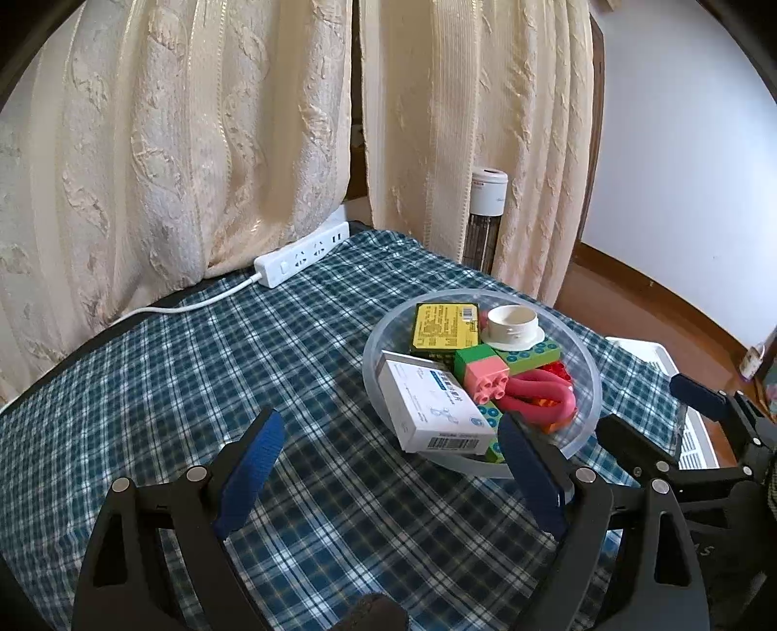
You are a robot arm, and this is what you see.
Q: In the real world, how wide is the yellow-green box at x=445, y=325? Answer in centimetres.
A: 6.2 cm.
Q: Could you figure out which of the white power strip and the white box at x=428, y=413 is farther away?
A: The white power strip.
Q: From where this photo was taken, how far away is the yellow-green box at x=445, y=325? Answer in centimetres.
A: 27.9 cm.
